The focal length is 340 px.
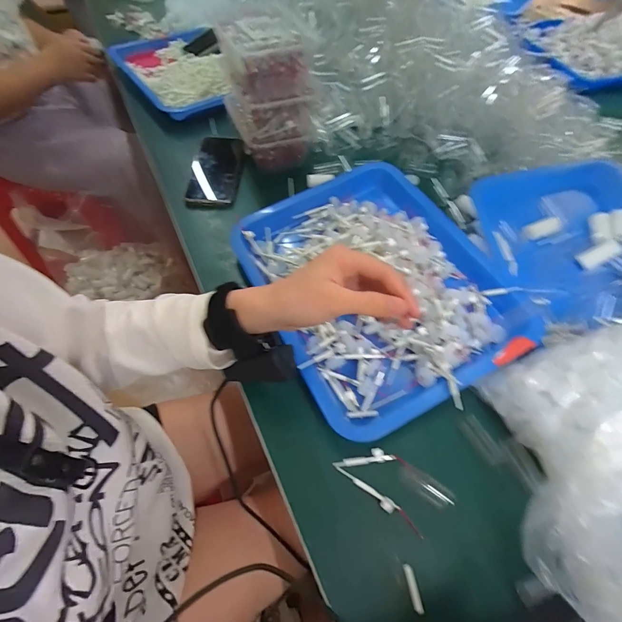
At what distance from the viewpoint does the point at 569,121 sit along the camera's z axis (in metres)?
0.62

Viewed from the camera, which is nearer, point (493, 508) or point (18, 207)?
point (493, 508)

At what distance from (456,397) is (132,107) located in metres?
0.77

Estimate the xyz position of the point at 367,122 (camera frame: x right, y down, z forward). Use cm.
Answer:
(10.9, -36.1, 64.8)

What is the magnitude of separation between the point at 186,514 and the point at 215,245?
377 mm

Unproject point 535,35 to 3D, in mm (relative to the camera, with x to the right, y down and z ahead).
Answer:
(574, -705, 864)

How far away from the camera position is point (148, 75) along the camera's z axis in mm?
713

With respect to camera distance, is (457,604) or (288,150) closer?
(457,604)

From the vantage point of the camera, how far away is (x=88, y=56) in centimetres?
74.2

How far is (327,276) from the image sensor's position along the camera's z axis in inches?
10.51

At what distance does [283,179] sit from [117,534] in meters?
0.53

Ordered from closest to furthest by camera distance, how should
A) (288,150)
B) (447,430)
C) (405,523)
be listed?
(405,523), (447,430), (288,150)

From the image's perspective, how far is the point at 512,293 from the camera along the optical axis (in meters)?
0.38

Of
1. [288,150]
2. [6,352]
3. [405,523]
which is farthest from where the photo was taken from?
[288,150]

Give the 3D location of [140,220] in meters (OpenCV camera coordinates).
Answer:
(-0.523, -0.278, 1.037)

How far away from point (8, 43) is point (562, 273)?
1119 mm

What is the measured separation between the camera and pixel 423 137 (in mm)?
641

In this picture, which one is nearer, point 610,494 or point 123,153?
point 610,494

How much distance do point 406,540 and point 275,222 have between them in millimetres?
400

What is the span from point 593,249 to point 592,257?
10 mm

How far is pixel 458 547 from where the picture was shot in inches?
11.84

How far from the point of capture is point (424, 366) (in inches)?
14.06

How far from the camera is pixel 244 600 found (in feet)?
1.40
